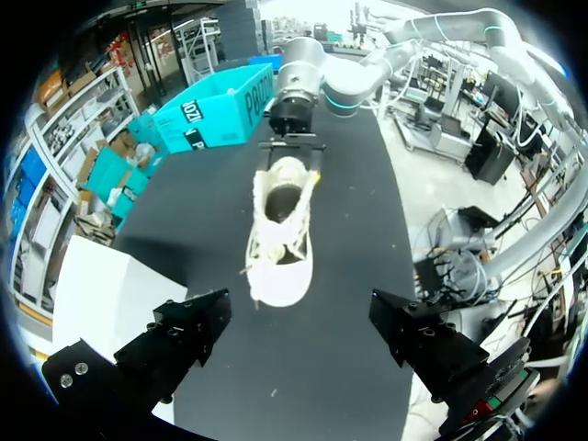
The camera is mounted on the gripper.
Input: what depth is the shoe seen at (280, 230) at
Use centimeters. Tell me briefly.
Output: From where the picture was taken, the shoe seen at (280, 230) is about 24.0cm away.
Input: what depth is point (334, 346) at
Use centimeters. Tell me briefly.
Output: From where the picture was taken, point (334, 346) is about 23.2cm away.
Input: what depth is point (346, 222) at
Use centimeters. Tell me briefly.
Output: From where the picture was taken, point (346, 222) is about 33.7cm away.
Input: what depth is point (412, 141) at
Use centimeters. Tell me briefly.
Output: From where the picture was taken, point (412, 141) is about 154.4cm away.
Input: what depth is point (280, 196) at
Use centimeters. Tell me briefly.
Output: From where the picture was taken, point (280, 196) is about 28.7cm away.
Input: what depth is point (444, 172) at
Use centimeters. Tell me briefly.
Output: From where the picture was taken, point (444, 172) is about 142.7cm away.
